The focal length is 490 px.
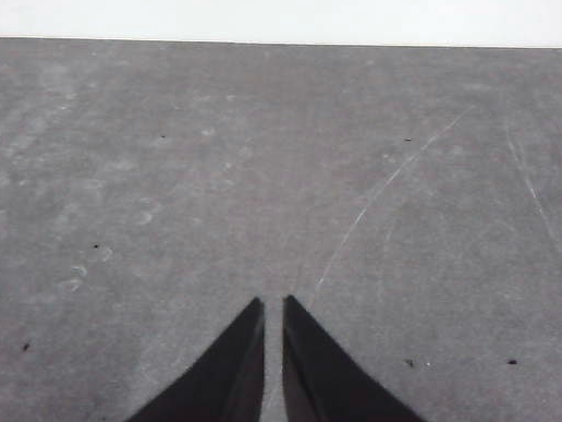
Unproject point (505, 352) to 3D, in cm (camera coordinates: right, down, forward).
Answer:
(11.9, 7.5, 26.6)

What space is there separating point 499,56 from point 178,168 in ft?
1.66

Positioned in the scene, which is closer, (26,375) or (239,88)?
(26,375)

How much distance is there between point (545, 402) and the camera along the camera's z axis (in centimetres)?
24.2

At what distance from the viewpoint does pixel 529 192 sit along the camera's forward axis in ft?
1.30

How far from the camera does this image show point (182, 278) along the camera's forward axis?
0.30m

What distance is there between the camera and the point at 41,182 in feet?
1.24

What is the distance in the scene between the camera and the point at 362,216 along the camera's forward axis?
14.15 inches

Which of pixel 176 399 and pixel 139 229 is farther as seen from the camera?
pixel 139 229

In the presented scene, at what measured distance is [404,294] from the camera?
0.30 meters

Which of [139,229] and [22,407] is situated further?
[139,229]

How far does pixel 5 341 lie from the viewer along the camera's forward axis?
10.04 inches

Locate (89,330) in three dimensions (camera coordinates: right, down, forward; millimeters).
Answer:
(-102, 64, 265)

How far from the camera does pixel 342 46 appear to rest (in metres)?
0.69

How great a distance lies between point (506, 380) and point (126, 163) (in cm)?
31.3

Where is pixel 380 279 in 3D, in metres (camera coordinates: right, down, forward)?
(0.062, 0.042, 0.307)

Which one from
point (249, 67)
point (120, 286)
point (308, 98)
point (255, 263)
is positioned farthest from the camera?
point (249, 67)

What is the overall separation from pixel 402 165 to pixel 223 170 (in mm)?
153

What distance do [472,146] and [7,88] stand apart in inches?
18.88

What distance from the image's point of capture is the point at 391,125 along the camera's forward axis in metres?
0.49

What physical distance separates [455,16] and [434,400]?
579 millimetres

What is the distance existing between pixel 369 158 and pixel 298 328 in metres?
0.34

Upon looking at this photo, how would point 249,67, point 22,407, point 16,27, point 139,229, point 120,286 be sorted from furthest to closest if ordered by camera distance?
point 16,27, point 249,67, point 139,229, point 120,286, point 22,407
